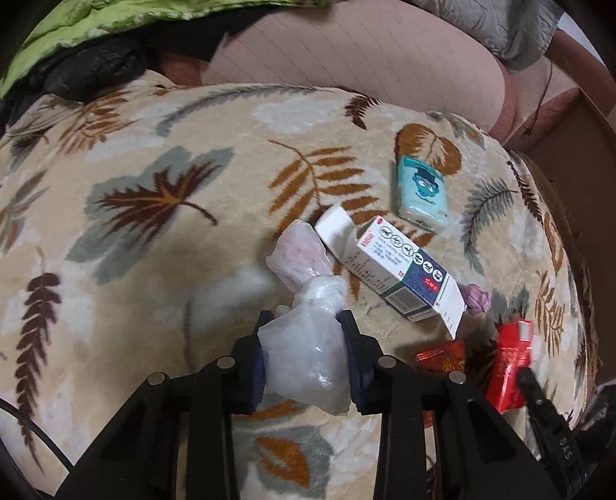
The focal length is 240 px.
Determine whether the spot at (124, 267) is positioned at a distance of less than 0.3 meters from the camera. Yes.
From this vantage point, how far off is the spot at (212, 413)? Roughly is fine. Approximately 0.05 meters.
